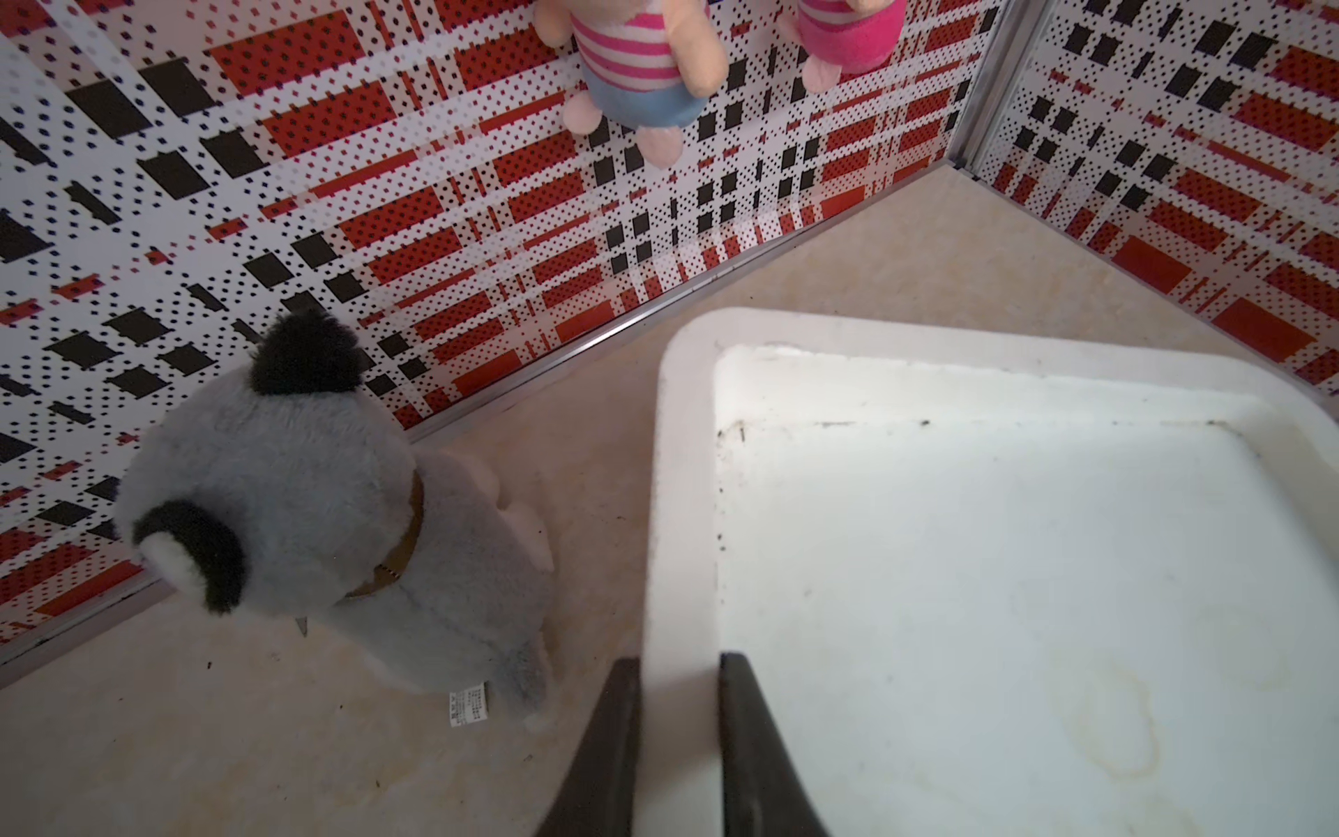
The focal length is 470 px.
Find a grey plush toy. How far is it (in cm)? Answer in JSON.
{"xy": [281, 503], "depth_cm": 20.1}
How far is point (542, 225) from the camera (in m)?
0.424
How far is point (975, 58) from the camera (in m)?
0.559
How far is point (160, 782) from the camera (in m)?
0.322
